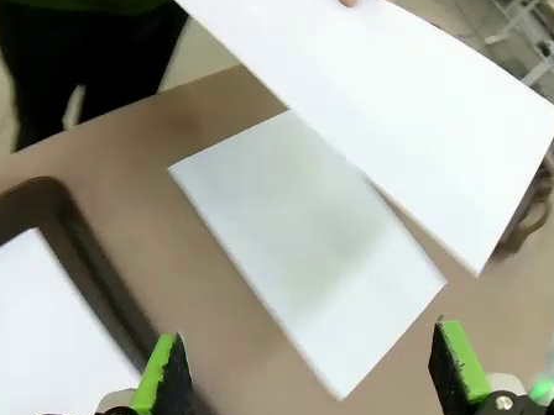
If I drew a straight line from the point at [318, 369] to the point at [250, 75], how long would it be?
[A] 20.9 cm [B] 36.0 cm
[B]
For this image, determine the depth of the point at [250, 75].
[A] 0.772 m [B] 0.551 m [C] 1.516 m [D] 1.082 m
[B]
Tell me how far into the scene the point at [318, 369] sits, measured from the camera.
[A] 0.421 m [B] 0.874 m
[A]
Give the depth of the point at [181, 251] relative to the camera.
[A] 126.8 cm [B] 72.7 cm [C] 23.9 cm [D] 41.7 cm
[D]
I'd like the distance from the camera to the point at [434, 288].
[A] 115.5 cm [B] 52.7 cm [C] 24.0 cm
[B]
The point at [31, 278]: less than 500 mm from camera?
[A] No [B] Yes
[B]
